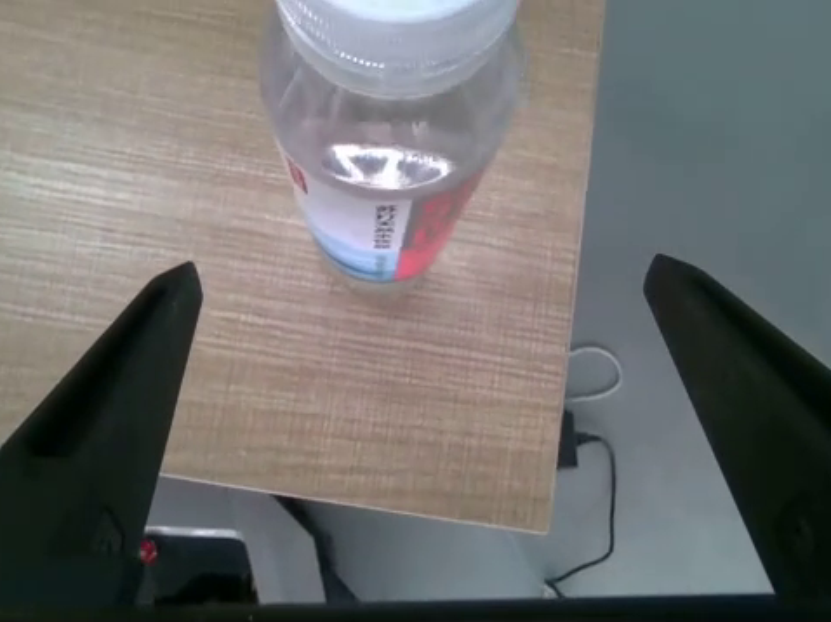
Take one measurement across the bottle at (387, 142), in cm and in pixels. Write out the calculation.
True span ≈ 4.7 cm
Edges: (279, 142), (499, 142)
Apparent span = 499 - 279 = 220 px
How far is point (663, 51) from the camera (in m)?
1.088
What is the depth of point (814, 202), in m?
1.045
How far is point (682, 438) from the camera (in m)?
1.011
